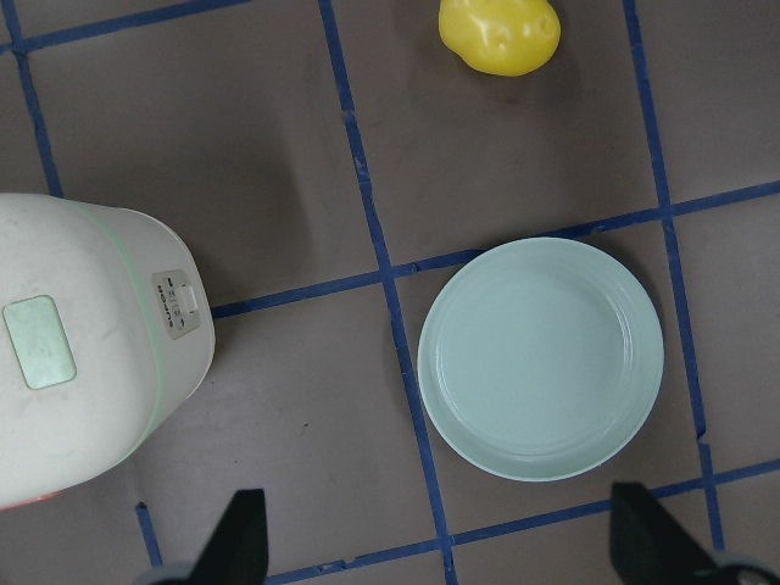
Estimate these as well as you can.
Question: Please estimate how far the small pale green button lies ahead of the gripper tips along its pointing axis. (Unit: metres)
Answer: Roughly 0.126 m.

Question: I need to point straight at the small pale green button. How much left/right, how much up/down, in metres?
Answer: 0.192 m left, then 0.028 m up.

